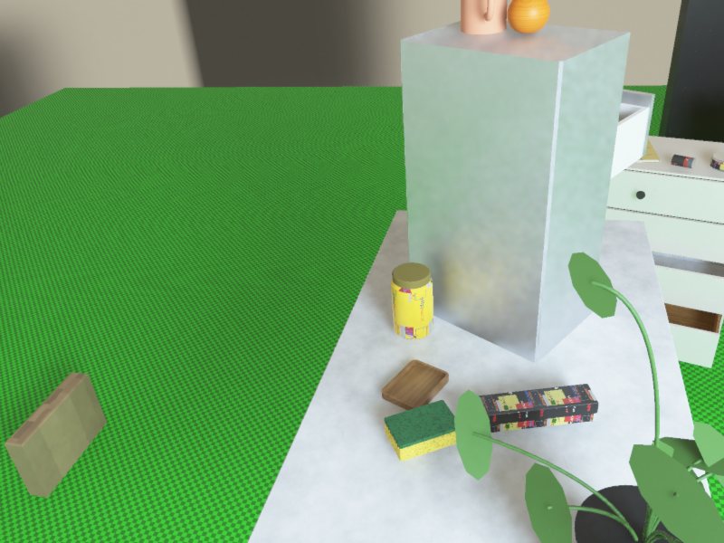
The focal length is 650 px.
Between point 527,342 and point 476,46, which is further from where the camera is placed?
point 527,342

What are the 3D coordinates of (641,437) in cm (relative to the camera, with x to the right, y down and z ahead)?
(39.6, 23.5, 91.5)

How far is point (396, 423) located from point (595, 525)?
33.1 centimetres

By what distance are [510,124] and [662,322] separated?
1.612 feet

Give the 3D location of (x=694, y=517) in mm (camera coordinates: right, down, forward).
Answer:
(239, 176, 463)

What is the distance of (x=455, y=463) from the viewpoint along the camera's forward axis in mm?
900

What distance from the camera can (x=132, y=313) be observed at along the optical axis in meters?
2.81

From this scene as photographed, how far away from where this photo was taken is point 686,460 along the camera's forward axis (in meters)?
0.63

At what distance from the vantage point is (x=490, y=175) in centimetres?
96.7

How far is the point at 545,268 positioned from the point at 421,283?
0.21m

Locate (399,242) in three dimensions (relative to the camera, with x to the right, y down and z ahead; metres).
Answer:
(0.084, -0.064, 1.446)

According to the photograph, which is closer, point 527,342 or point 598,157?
point 598,157

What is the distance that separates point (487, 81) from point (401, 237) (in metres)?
0.60

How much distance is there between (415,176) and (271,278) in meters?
1.97

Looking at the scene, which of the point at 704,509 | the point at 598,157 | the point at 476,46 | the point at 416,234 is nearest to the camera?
the point at 704,509

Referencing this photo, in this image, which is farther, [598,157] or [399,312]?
[399,312]

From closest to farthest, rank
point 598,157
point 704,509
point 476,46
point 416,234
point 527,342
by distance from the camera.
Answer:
point 704,509 → point 476,46 → point 598,157 → point 527,342 → point 416,234

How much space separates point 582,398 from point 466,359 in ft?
0.69

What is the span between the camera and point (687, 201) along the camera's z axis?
1993 mm

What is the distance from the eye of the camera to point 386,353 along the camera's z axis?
111.8 centimetres

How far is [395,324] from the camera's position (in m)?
1.15

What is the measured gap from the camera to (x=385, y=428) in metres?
0.95

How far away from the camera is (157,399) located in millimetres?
2319
